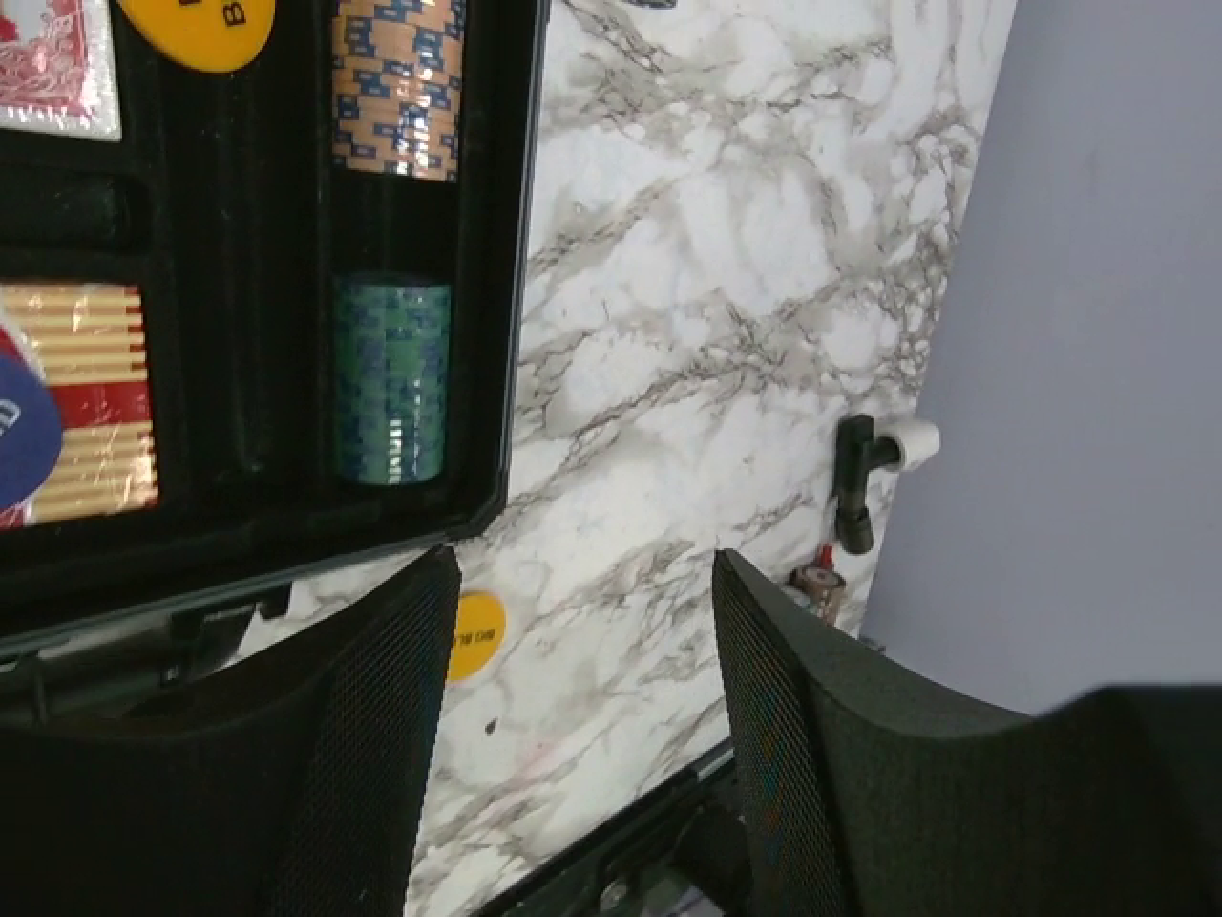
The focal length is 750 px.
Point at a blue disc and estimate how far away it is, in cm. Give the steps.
Position in the image: (31, 430)
Edges: (31, 373), (31, 493)
Size in the image = 493 - 373 = 120 px
True size ≈ 3.3 cm
Distance = focal length × true size / size in the image = 750 × 3.3 / 120 = 20.6 cm
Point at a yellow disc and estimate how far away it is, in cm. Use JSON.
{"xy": [214, 37], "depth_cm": 20.0}
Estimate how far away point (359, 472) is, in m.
0.255
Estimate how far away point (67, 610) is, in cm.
19.9
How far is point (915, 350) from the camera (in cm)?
63.1
